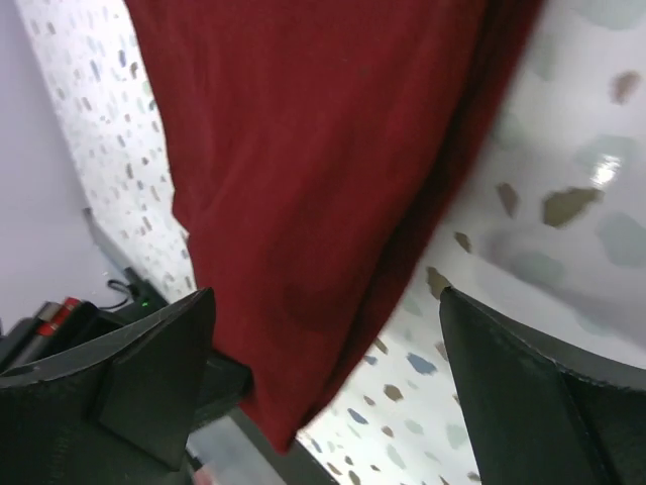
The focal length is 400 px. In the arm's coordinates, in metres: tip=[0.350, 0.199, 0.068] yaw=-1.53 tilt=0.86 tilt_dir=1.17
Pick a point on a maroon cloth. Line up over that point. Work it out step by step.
Maroon cloth: at (326, 123)
Spot straight below the gripper: (376, 267)
Offset right in the image ~ -0.035 m
Offset up in the image ~ 0.052 m
Image right, in the arm's axes = (cos(yaw), sin(yaw)) = (cos(-1.53), sin(-1.53)) = (0.041, -0.999)
Image up, in the arm's axes = (-sin(yaw), cos(yaw)) = (0.999, 0.041)
Move = offset right * image right + offset up * image up = -0.035 * (0.041, -0.999) + 0.052 * (0.999, 0.041) = (0.051, 0.037) m
Target = tip + move = (0.350, 0.199) + (0.051, 0.037) = (0.401, 0.236) m
Length of the move = sqrt(0.051**2 + 0.037**2) = 0.063 m
Already lined up (within 0.02 m)? 0.063 >= 0.02, so no
